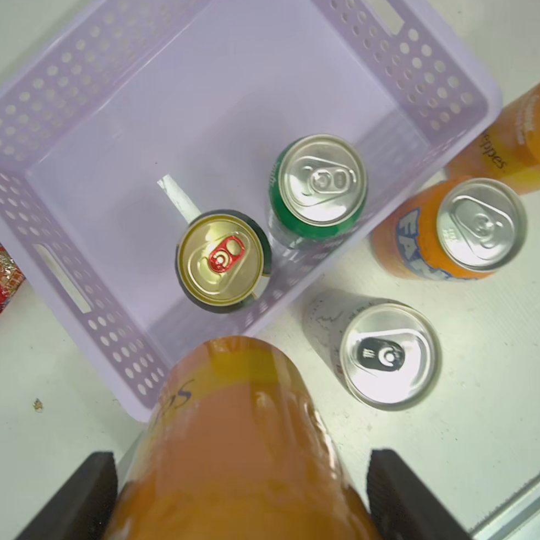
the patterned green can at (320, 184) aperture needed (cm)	6.1
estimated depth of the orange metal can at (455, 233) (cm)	22.9
